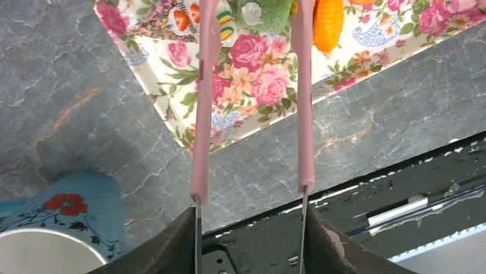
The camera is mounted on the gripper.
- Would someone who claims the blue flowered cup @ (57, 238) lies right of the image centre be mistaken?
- Yes.
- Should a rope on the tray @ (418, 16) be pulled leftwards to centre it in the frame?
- Yes.
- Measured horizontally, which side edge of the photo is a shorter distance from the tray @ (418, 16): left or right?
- Right.
